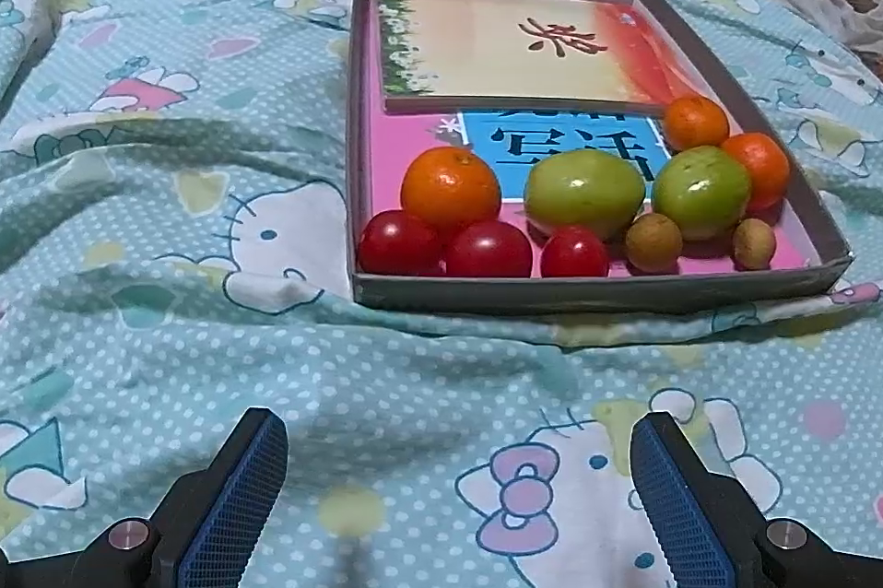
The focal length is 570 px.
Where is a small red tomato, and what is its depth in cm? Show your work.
Location: (575, 252)
Opposite edges: (542, 251), (606, 251)
Span in the image = 606 - 542 = 64 px
True span ≈ 2.5 cm
Distance from the camera = focal length × true span / span in the image = 570 × 2.5 / 64 = 22.3 cm
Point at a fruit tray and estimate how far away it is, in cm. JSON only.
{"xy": [385, 135], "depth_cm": 27.9}
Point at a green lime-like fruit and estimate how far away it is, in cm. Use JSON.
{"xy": [703, 190], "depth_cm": 23.5}
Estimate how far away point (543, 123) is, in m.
0.299
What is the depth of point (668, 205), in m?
0.239
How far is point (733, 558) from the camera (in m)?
0.069
